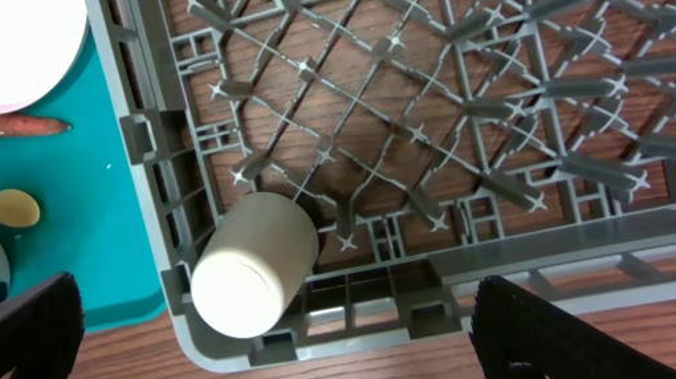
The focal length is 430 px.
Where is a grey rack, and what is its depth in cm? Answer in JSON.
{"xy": [513, 64], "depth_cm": 28.9}
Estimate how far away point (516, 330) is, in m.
0.079
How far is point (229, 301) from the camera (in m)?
0.247
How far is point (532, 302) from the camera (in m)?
0.077
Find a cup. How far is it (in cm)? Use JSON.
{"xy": [260, 255], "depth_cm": 24.7}
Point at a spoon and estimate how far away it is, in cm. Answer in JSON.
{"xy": [9, 207], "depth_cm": 36.8}
